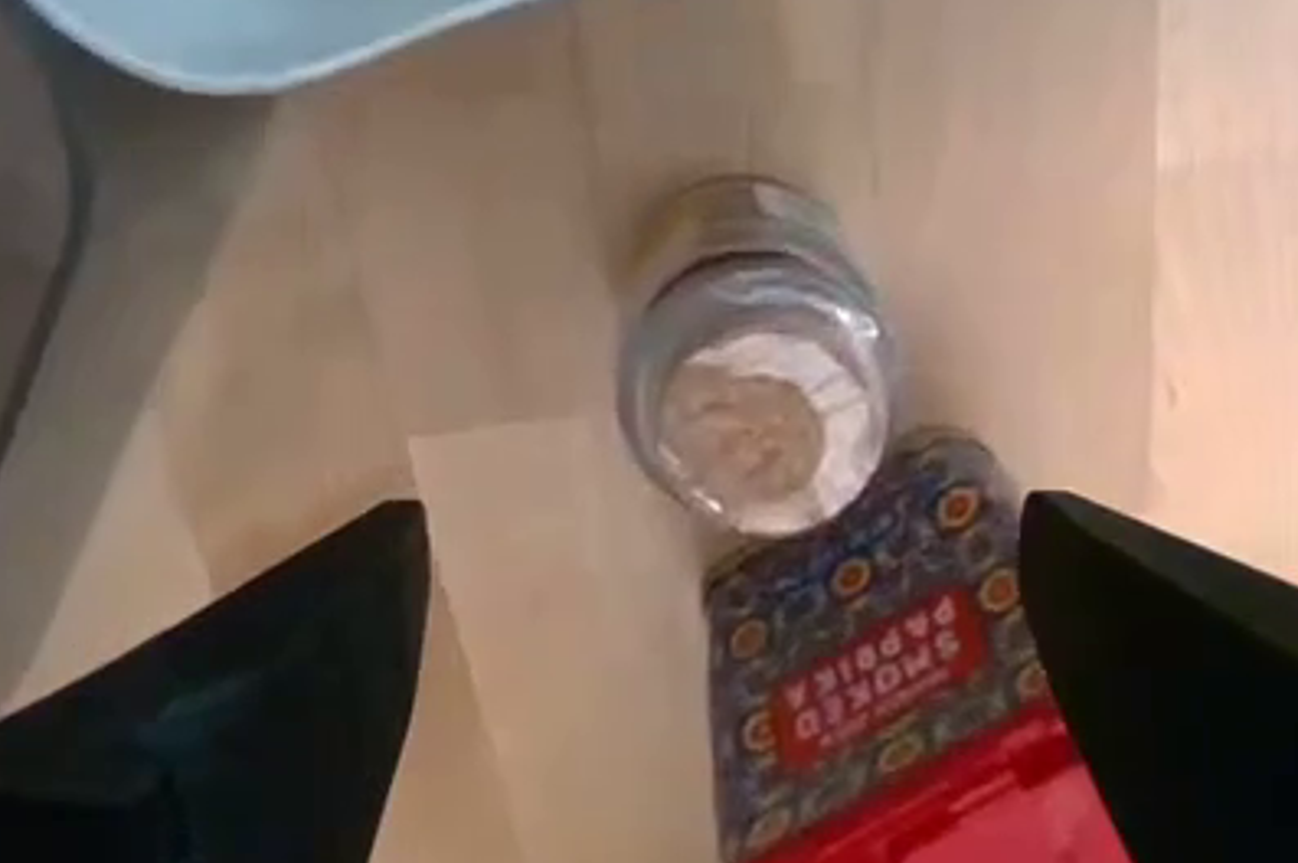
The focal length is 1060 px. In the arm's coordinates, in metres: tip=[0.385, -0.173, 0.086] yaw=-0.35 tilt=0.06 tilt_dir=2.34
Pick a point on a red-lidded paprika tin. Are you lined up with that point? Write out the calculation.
Red-lidded paprika tin: pixel (887, 733)
Where the gripper would land: (713, 440)
Gap right in the picture ≈ 0.027 m
Gap up in the picture ≈ -0.048 m
Picture right, in the arm's axes = (cos(yaw), sin(yaw)) = (cos(-0.35), sin(-0.35)) = (0.939, -0.343)
Picture up, in the arm's axes = (-sin(yaw), cos(yaw)) = (0.343, 0.939)
Move = gap right * picture right + gap up * picture up = 0.027 * (0.939, -0.343) + (-0.048) * (0.343, 0.939) = (0.009, -0.054) m
Goal = tip + move = (0.385, -0.173) + (0.009, -0.054) = (0.394, -0.227) m
Length of the move = sqrt(0.009^2 + (-0.054)^2) = 0.055 m
Lined up (within 0.02 m)? 0.055 >= 0.02, so no
